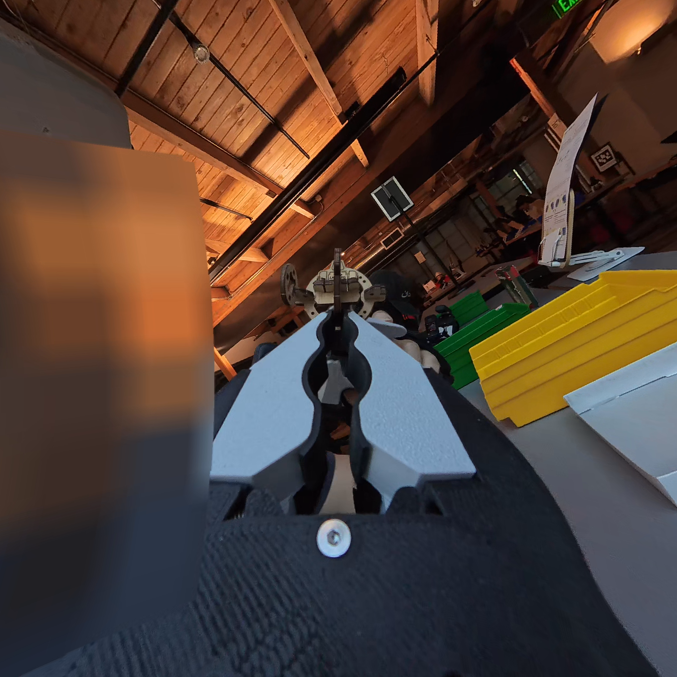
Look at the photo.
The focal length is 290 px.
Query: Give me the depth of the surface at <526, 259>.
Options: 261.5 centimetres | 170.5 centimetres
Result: 170.5 centimetres
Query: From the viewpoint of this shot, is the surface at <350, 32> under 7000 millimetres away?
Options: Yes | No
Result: Yes
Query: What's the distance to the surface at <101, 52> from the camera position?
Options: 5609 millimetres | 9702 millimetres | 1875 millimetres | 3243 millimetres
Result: 1875 millimetres
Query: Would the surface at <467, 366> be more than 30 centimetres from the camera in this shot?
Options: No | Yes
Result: Yes
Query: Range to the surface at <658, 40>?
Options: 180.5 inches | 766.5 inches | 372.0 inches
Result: 180.5 inches
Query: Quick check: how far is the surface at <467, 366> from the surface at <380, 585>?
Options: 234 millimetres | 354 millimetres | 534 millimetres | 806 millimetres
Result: 806 millimetres
